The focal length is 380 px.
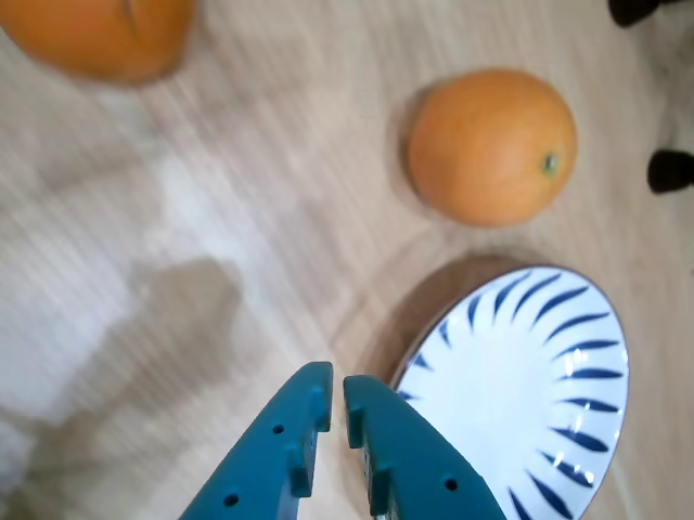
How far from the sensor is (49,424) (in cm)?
17.3

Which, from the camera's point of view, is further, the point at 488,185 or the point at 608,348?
the point at 608,348

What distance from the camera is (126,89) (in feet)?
0.535

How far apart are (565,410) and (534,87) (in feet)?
0.811

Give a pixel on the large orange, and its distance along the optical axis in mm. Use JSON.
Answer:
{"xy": [490, 147], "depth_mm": 179}

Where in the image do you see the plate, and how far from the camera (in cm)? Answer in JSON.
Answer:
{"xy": [590, 455], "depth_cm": 29.3}

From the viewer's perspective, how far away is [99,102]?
16.0 centimetres

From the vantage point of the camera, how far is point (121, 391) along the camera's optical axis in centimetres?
18.2

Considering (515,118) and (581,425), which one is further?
(581,425)

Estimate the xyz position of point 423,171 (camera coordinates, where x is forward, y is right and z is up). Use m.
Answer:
(0.203, 0.058, 0.061)

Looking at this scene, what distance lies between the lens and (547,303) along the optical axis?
26.8cm

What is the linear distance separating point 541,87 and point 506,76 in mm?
17

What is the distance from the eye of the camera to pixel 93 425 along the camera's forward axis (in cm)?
18.0

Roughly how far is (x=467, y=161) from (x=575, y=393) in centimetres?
22.5

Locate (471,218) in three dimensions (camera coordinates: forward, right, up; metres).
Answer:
(0.203, 0.083, 0.036)

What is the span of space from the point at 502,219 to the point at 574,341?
0.494ft

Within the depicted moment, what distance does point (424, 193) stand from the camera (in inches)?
8.35

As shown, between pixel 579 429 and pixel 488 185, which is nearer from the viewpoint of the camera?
pixel 488 185

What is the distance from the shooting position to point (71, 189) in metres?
0.161
